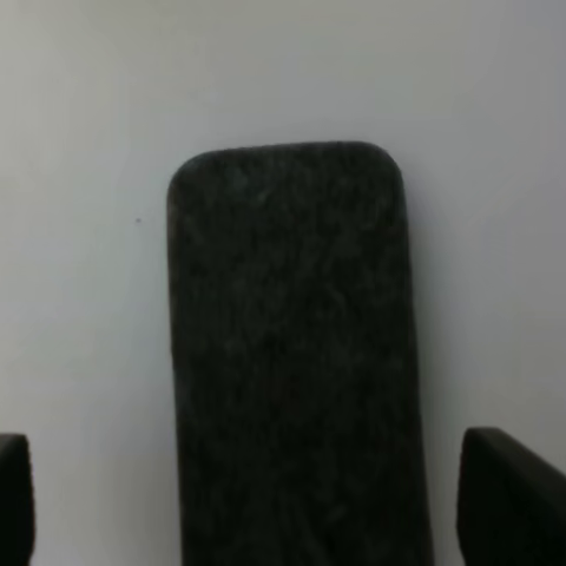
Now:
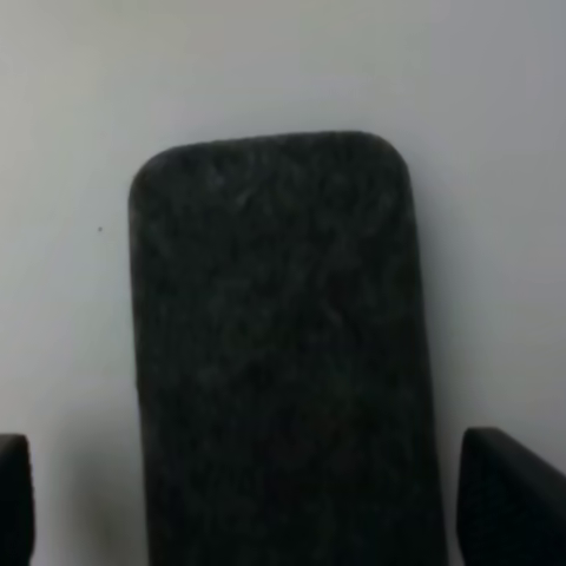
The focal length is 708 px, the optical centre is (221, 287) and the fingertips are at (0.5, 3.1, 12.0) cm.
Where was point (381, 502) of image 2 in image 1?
[371, 453]
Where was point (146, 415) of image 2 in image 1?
[180, 377]
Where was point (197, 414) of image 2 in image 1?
[220, 376]
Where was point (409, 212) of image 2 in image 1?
[402, 211]
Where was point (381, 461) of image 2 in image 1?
[373, 421]
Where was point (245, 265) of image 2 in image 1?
[264, 253]
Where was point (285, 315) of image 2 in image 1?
[297, 295]
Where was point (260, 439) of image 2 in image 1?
[270, 396]
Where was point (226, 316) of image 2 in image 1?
[248, 295]
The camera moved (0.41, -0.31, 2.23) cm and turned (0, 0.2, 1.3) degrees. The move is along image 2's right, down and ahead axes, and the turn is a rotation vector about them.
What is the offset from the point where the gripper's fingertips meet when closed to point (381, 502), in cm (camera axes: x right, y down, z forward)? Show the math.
Match in image 1: (371, 453)
Lens distortion: small
Corrected for the turn = (371, 453) rotated by (0, -0.2, -1.3) degrees = (372, 449)
Shift in y = 449 - 502 = -53 px
Pixels from centre = 449 - 287 = 162 px
Depth = (focal length · move down - pixels from centre · move ahead) / shift = (708 · (-0.31) - 162 · 2.23) / (-53) = (-219.48 - 361.26) / (-53) = -580.74 / (-53) = 11.0 cm
Right of the camera = (x - centre x) · depth / focal length = (381 - 221) · 11.0 / 708 = 2.5 cm
Down from the camera = (y - centre y) · depth / focal length = (502 - 287) · 11.0 / 708 = 3.3 cm
From the fingertips = (right, down, depth) - fingertips = (2.5, 3.3, 11.0) - (0.5, 3.1, 12.0) = (2.0, 0.2, -1.0) cm
Would closing now pinch that exact spot? yes
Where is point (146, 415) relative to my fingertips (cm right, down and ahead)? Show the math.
Match in image 1: (180, 377)
Lens distortion: small
Corrected for the turn = (180, 377) rotated by (0, -0.2, -1.3) degrees = (180, 378)
Shift in y = 378 - 415 = -37 px
Pixels from centre = 378 - 287 = 91 px
Depth = (focal length · move down - pixels from centre · move ahead) / shift = (708 · (-0.31) - 91 · 2.23) / (-37) = (-219.48 - 202.93) / (-37) = -422.41 / (-37) = 11.4 cm
Right of the camera = (x - centre x) · depth / focal length = (146 - 221) · 11.4 / 708 = -1.2 cm
Down from the camera = (y - centre y) · depth / focal length = (415 - 287) · 11.4 / 708 = 2.1 cm
From the fingertips = (right, down, depth) - fingertips = (-1.2, 2.1, 11.4) - (0.5, 3.1, 12.0) = (-1.7, -1.0, -0.6) cm
Would closing now pinch that exact spot? maybe
